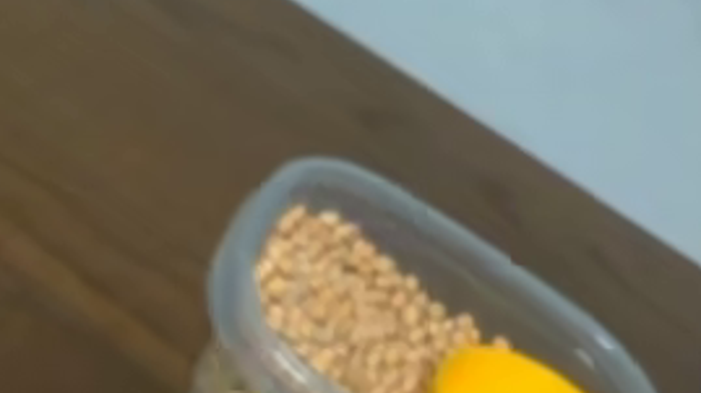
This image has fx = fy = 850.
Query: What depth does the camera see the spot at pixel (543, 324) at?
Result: ~32.5 centimetres
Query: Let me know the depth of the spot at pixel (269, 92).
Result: ~46.8 centimetres
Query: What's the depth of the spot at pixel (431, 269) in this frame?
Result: ~32.1 centimetres
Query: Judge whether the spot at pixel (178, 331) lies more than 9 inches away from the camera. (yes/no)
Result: yes
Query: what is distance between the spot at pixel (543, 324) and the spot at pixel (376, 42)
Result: ~30.9 centimetres
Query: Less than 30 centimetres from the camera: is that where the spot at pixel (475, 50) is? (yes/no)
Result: no
